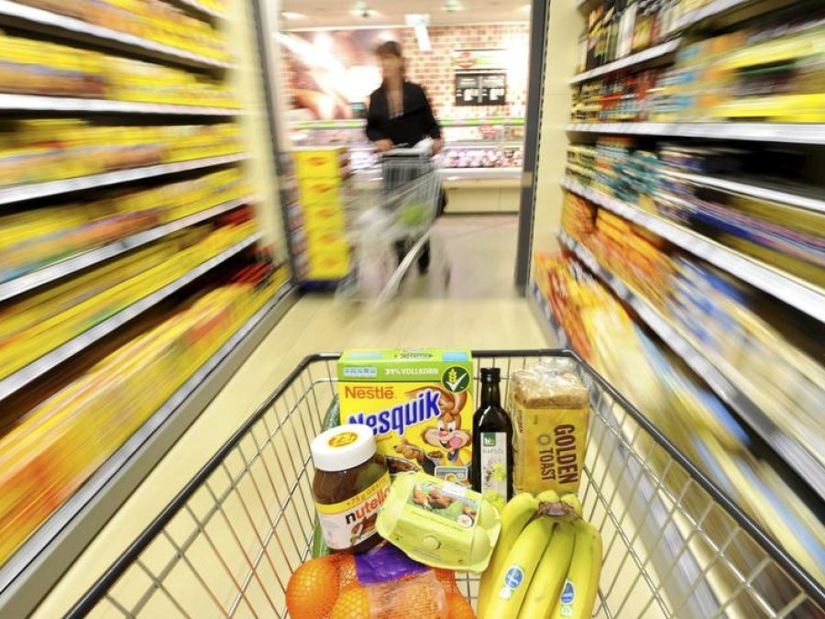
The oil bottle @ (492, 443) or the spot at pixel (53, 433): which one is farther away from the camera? spot at pixel (53, 433)
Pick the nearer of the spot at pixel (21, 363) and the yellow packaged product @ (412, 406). yellow packaged product @ (412, 406)
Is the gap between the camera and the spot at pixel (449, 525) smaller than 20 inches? No.
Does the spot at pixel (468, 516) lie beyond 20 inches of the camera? Yes.
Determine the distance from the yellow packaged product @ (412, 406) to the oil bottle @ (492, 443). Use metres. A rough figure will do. 0.15
